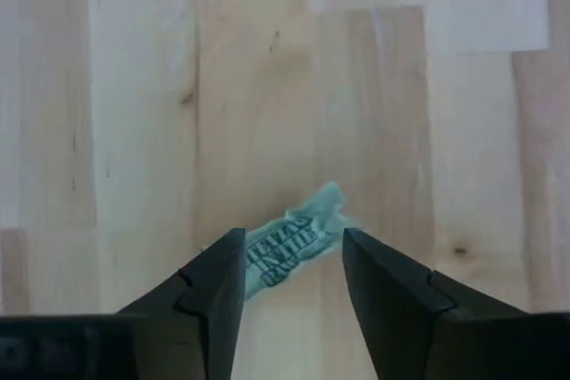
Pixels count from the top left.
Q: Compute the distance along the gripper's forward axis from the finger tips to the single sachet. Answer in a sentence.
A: The gripper's remaining advance to be level with the single sachet is 12 mm.
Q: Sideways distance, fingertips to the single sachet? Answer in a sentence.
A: I need to move sideways to line up with the single sachet, and the move is 2 mm to the left.
